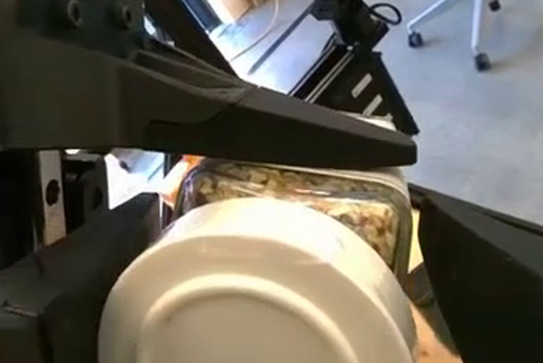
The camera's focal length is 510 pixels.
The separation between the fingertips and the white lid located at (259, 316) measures 45 millimetres.
